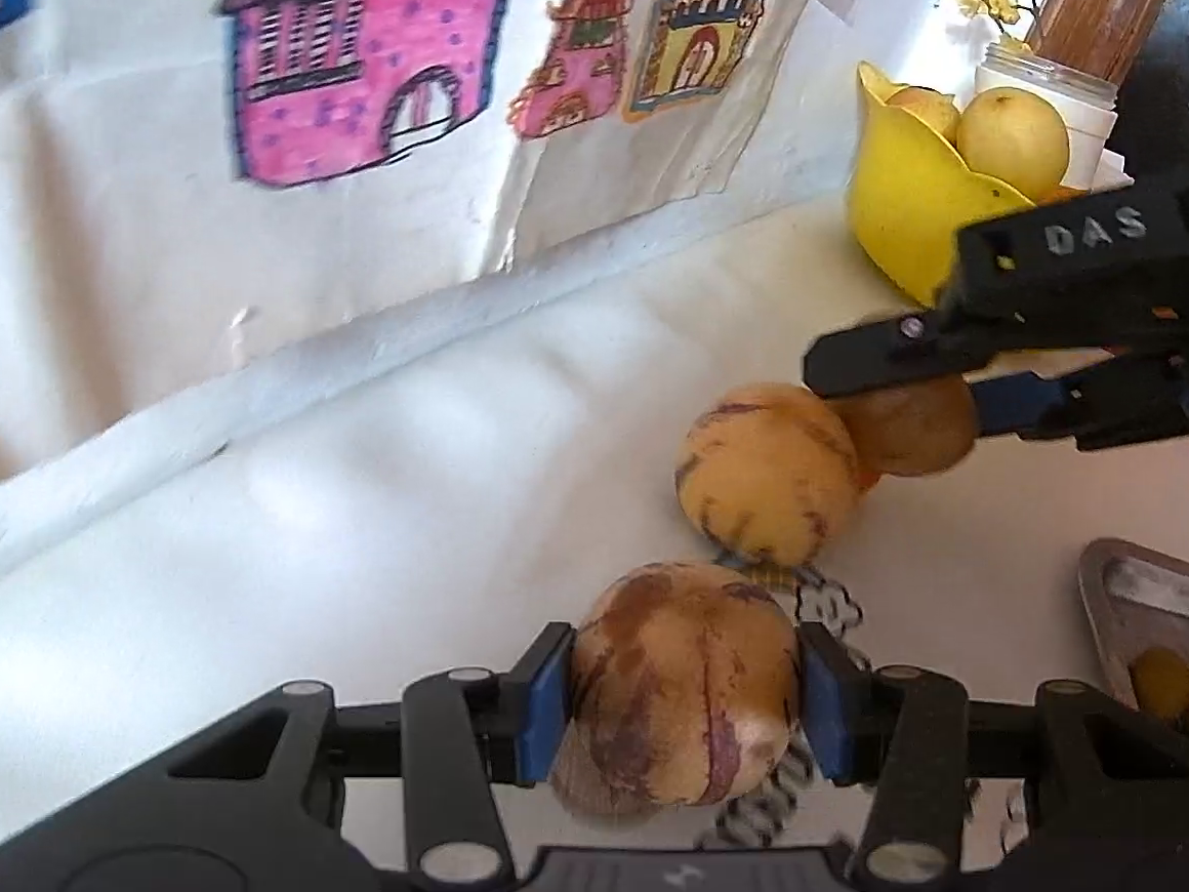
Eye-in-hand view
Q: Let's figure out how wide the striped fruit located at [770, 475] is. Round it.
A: 5 cm
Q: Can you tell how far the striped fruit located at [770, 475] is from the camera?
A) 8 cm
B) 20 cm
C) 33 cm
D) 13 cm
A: B
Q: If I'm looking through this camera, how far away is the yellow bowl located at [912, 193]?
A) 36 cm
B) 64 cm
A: A
